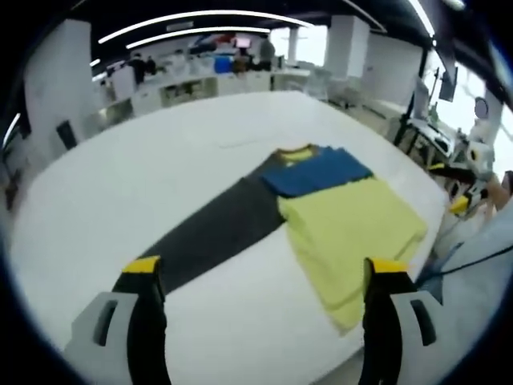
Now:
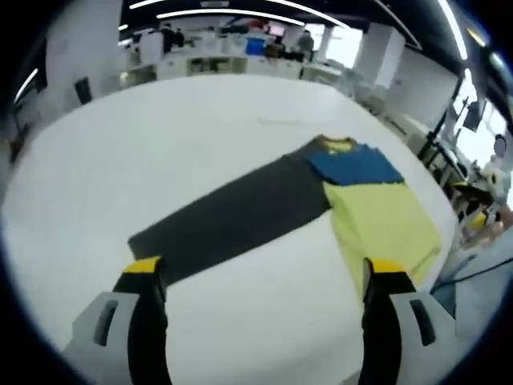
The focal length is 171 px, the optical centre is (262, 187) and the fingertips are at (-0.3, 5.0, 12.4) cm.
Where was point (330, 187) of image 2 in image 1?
[284, 201]
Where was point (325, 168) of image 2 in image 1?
[280, 182]
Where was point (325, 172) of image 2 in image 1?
[279, 187]
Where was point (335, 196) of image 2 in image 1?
[289, 208]
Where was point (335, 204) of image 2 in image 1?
[289, 216]
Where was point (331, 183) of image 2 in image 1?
[285, 197]
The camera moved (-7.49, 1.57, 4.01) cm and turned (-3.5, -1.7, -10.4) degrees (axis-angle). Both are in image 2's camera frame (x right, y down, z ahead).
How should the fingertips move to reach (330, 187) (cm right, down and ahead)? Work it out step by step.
Match in image 1: (284, 201)
Lens distortion: too large to triangulate
Depth ≈ 30.3 cm
Right of the camera ≈ 12.7 cm
Down from the camera ≈ -0.1 cm
Offset = (right, down, depth) - fingertips = (12.7, -0.1, 30.3) - (-0.3, 5.0, 12.4) = (13.0, -5.1, 17.9) cm
Between the fingers? no
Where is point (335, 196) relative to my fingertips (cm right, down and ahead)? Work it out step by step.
Match in image 1: (289, 208)
Lens distortion: too large to triangulate
Depth ≈ 28.5 cm
Right of the camera ≈ 13.0 cm
Down from the camera ≈ 1.5 cm
Offset = (right, down, depth) - fingertips = (13.0, 1.5, 28.5) - (-0.3, 5.0, 12.4) = (13.3, -3.5, 16.1) cm
Between the fingers? no
